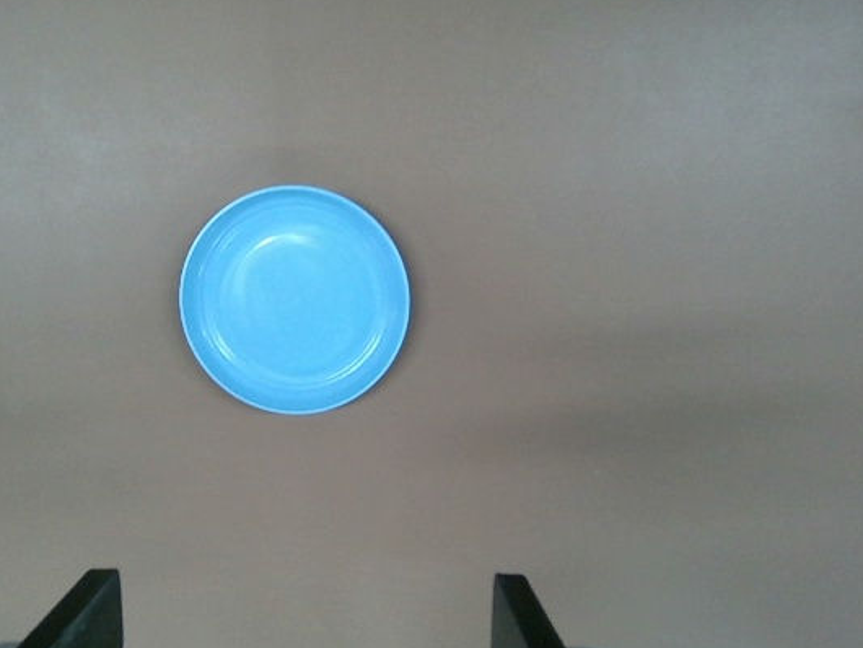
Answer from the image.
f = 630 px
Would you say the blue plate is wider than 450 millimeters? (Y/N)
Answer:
N.
